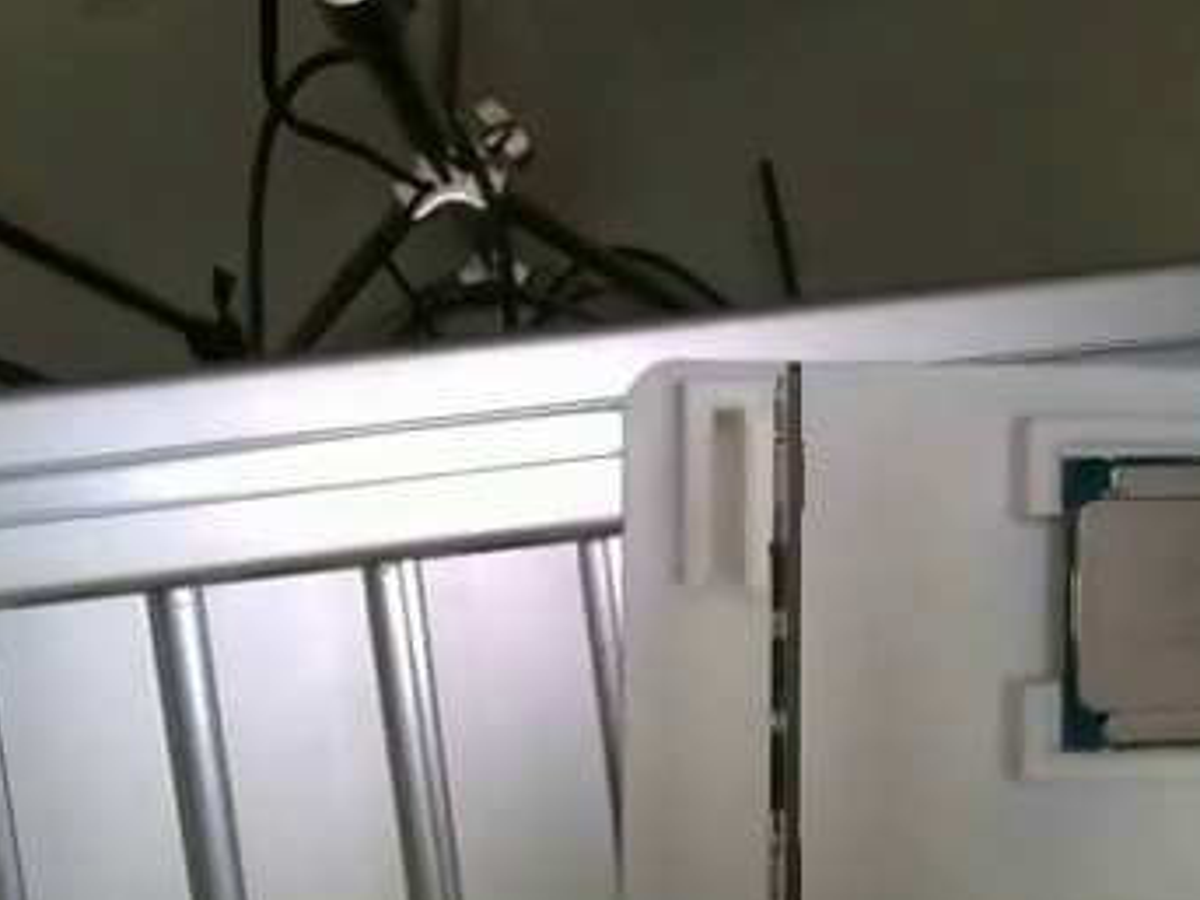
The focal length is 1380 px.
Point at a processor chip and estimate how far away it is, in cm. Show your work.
Pixel: (1191, 548)
Edge pixels: (1187, 460), (1187, 744)
Size in pixels = 744 - 460 = 284 px
Real size ≈ 5.1 cm
Depth = focal length · real size / size in pixels = 1380 · 5.1 / 284 = 24.8 cm
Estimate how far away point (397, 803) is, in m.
0.26
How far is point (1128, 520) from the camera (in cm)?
24.1
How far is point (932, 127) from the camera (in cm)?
108.5
